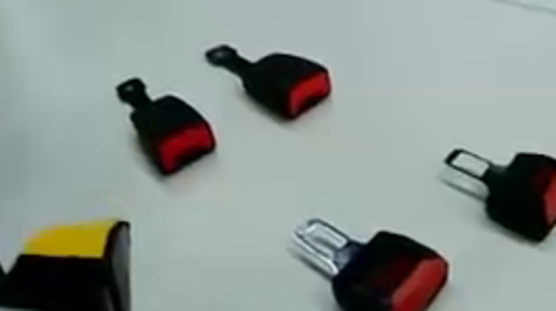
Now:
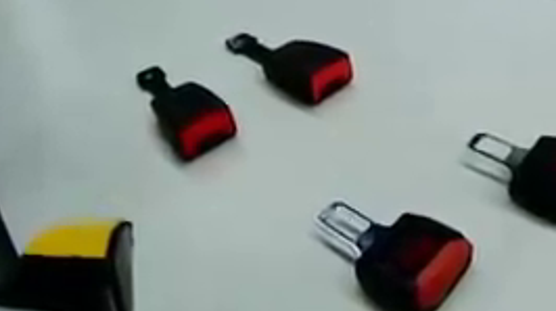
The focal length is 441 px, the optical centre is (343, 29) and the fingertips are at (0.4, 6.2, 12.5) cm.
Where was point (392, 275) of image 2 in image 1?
[368, 293]
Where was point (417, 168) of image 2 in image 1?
[393, 184]
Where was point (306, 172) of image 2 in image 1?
[284, 187]
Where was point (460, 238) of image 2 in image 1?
[436, 257]
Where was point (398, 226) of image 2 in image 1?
[374, 243]
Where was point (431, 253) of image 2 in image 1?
[406, 272]
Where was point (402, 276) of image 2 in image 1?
[377, 294]
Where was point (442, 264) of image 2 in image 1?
[417, 282]
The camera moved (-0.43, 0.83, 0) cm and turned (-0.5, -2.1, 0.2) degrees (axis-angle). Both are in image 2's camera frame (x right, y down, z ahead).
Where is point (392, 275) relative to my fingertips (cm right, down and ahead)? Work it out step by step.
Same point in image 1: (368, 293)
Lens distortion: too large to triangulate
Estimated depth ~ 19.0 cm
Right of the camera ~ 2.4 cm
Down from the camera ~ 12.0 cm
From the fingertips = (right, down, depth) - fingertips = (2.4, 12.0, 19.0) - (0.4, 6.2, 12.5) = (2.0, 5.8, 6.5) cm
Is that point where the fingertips would close? no
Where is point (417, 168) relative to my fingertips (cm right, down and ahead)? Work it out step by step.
Same point in image 1: (393, 184)
Lens distortion: too large to triangulate
Estimated depth ~ 28.7 cm
Right of the camera ~ 5.0 cm
Down from the camera ~ 9.5 cm
From the fingertips = (right, down, depth) - fingertips = (5.0, 9.5, 28.7) - (0.4, 6.2, 12.5) = (4.6, 3.3, 16.2) cm
Is that point where the fingertips would close? no
